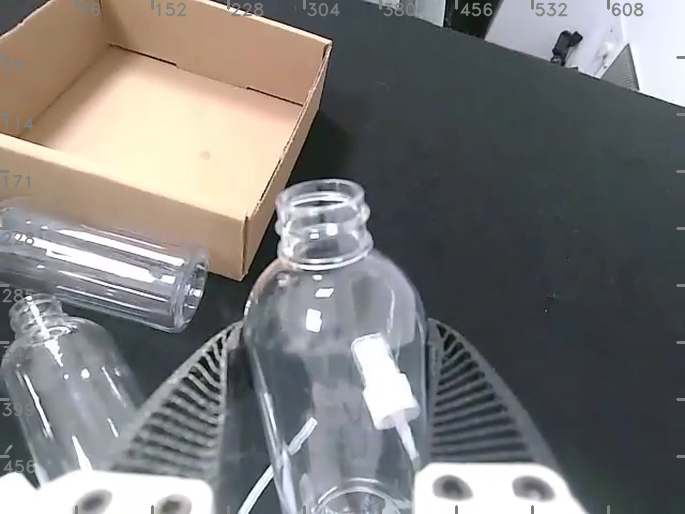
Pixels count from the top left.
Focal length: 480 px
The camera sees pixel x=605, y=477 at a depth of 21.9cm.
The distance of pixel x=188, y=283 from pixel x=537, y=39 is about 130.3cm.
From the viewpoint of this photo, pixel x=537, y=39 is 124.3cm away.
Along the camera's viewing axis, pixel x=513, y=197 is 30.6cm out.
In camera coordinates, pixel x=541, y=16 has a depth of 120.5cm.
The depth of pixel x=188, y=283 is 21.6cm.
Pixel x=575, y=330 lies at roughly 25.8cm from the camera.
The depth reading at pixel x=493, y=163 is 32.0cm.
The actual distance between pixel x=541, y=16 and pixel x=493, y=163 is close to 110.5cm.
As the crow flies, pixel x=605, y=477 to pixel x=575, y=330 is 7.2cm.
